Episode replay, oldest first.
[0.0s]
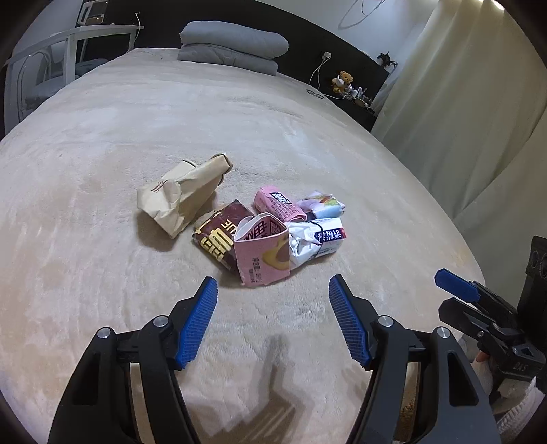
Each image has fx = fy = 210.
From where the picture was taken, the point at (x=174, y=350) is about 62 millimetres away.
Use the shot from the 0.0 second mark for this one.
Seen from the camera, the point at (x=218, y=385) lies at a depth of 122 millimetres.
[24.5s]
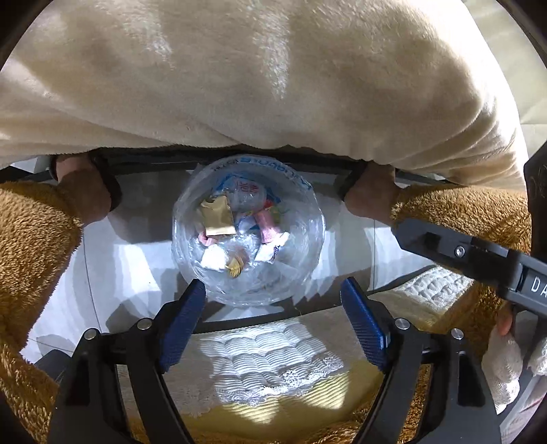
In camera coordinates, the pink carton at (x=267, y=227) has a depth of 445 millimetres.
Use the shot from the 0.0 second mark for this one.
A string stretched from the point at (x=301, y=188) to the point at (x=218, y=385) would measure 256 millimetres.
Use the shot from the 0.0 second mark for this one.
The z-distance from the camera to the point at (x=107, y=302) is 120 millimetres.
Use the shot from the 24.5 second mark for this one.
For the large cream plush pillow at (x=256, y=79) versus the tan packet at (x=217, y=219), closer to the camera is the large cream plush pillow.
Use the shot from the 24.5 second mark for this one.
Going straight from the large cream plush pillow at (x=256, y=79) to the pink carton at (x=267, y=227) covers 379 millimetres.
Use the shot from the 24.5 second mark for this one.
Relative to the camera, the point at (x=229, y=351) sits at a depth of 277 millimetres.
